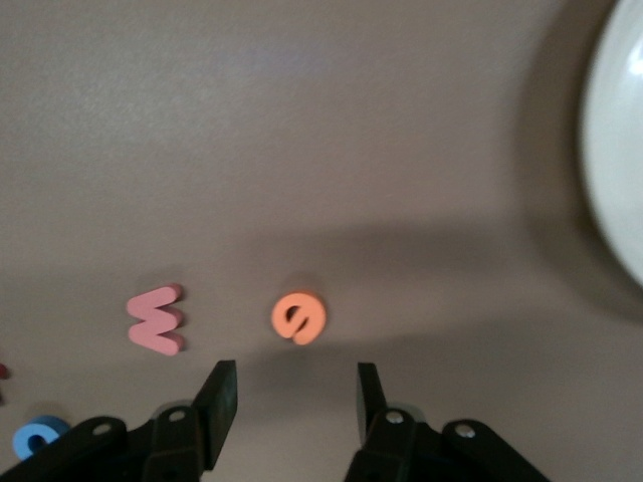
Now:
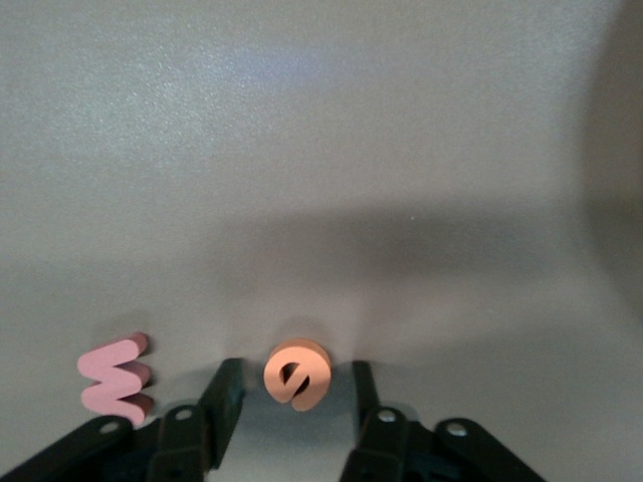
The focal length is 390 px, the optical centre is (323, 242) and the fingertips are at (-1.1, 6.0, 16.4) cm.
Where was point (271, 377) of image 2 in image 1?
[277, 317]
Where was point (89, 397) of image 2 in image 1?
[135, 332]
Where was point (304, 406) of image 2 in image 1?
[303, 340]
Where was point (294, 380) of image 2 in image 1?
[296, 320]
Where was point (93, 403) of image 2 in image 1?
[138, 337]
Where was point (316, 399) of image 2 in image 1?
[313, 335]
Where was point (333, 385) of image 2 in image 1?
[326, 326]
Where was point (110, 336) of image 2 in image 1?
[151, 285]
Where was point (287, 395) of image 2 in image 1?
[290, 331]
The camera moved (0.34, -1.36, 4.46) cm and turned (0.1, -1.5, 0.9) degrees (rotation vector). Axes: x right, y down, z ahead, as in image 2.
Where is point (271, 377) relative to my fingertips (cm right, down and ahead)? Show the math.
Match in image 1: (277, 317)
Lens distortion: small
Corrected for the turn = (277, 317) rotated by (-0.1, 1.5, -0.9) degrees = (288, 318)
Disparity in y = 318 - 377 = -59 px
Pixels from centre = 318 - 242 = 76 px
Depth = (focal length · move down - pixels from centre · move ahead) / disparity = (390 · (-1.36) - 76 · 4.46) / (-59) = (-530.4 - 338.96) / (-59) = -869.36 / (-59) = 14.7 cm
Right of the camera = (x - centre x) · depth / focal length = (271 - 323) · 14.7 / 390 = -2.0 cm
Down from the camera = (y - centre y) · depth / focal length = (377 - 242) · 14.7 / 390 = 5.1 cm
Offset = (right, down, depth) - fingertips = (-2.0, 5.1, 14.7) - (-1.1, 6.0, 16.4) = (-0.9, -0.9, -1.7) cm
Between the fingers? maybe
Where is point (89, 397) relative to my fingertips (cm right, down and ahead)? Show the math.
Match in image 1: (135, 332)
Lens distortion: small
Corrected for the turn = (135, 332) rotated by (-0.1, 1.5, -0.9) degrees = (149, 334)
Disparity in y = 334 - 397 = -63 px
Pixels from centre = 334 - 242 = 92 px
Depth = (focal length · move down - pixels from centre · move ahead) / disparity = (390 · (-1.36) - 92 · 4.46) / (-63) = (-530.4 - 410.32) / (-63) = -940.72 / (-63) = 14.9 cm
Right of the camera ≈ -9.1 cm
Down from the camera ≈ 6.0 cm
Offset = (right, down, depth) - fingertips = (-9.1, 6.0, 14.9) - (-1.1, 6.0, 16.4) = (-8.0, 0.0, -1.5) cm
Between the fingers? no
